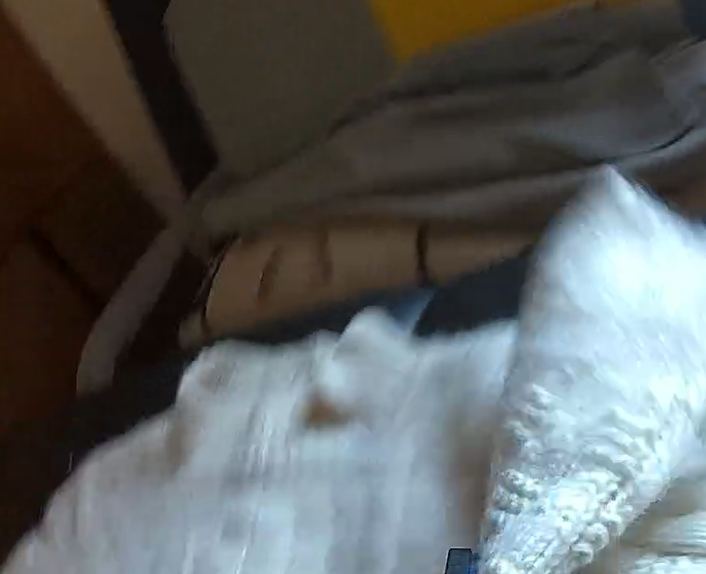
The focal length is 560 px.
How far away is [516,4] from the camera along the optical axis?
58.4 centimetres

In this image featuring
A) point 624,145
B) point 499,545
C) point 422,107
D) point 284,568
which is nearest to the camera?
point 499,545

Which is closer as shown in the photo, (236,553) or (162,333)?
(236,553)

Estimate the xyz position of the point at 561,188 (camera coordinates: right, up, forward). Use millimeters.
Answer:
(177, 92, 463)

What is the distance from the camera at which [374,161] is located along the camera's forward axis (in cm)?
63.2

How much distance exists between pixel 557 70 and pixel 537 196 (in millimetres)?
187

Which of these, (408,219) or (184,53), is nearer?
(408,219)

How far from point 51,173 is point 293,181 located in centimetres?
69.5

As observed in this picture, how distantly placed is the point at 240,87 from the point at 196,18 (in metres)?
0.156

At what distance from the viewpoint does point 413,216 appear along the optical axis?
22.34 inches

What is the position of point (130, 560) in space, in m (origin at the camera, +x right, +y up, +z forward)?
(-0.137, -0.147, 0.279)

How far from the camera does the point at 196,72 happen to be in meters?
0.863

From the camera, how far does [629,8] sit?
0.510m

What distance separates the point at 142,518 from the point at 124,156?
3.658 ft

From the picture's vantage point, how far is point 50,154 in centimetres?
109.0

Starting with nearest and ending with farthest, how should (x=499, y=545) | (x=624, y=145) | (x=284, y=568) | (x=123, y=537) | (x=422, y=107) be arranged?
(x=499, y=545), (x=284, y=568), (x=123, y=537), (x=624, y=145), (x=422, y=107)

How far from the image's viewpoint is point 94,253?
3.727 feet

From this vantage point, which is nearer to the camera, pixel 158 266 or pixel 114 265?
pixel 158 266

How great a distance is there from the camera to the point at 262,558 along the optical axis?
22.5cm

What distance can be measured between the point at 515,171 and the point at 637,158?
0.392 ft

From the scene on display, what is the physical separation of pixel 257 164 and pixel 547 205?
21.02 inches

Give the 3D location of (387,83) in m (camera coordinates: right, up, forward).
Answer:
(0.033, 0.266, 0.697)

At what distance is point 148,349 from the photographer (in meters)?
0.727
